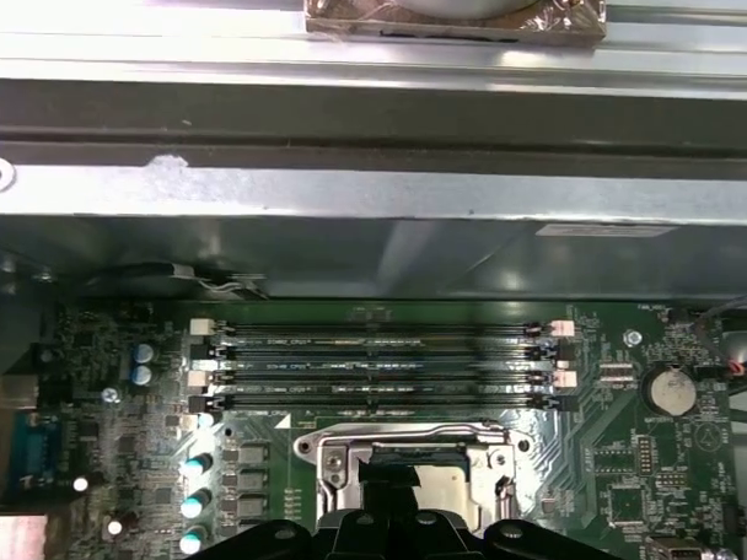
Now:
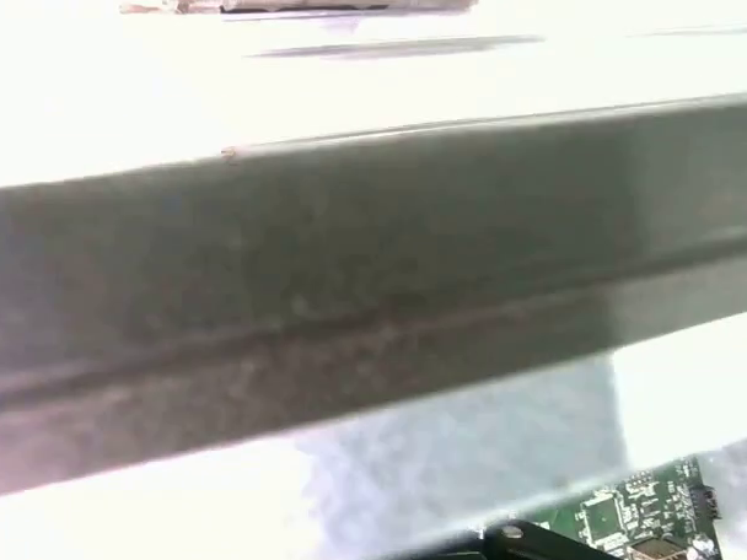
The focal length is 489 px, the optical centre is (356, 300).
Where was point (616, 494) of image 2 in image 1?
[644, 486]
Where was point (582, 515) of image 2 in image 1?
[607, 494]
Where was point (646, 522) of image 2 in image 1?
[670, 520]
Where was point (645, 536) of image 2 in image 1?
[667, 532]
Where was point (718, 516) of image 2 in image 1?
[746, 534]
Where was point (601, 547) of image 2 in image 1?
[619, 528]
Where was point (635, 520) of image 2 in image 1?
[659, 515]
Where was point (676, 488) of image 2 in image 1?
[708, 499]
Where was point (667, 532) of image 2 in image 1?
[691, 536]
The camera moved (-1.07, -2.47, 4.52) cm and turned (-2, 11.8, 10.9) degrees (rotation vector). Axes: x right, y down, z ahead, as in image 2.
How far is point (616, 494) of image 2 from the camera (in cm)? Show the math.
Same point in image 1: (644, 486)
Lens distortion: small
Without the rotation = (644, 486) rotated by (2, -11.8, -10.9) degrees = (544, 408)
Shift in y = 408 - 494 = -86 px
Pixels from centre = 408 - 300 = 108 px
Depth = (focal length × move down - pixels from centre × move ahead) / shift = (489 × (-2.47) - 108 × 4.52) / (-86) = (-1207.83 - 488.16) / (-86) = -1695.99 / (-86) = 19.7 cm
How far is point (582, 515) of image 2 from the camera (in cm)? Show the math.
Same point in image 1: (607, 494)
Lens distortion: small
Without the rotation = (607, 494) rotated by (2, -11.8, -10.9) degrees = (516, 423)
Shift in y = 423 - 515 = -92 px
Pixels from centre = 423 - 300 = 123 px
Depth = (focal length × move down - pixels from centre × move ahead) / shift = (489 × (-2.47) - 123 × 4.52) / (-92) = (-1207.83 - 555.96) / (-92) = -1763.79 / (-92) = 19.2 cm
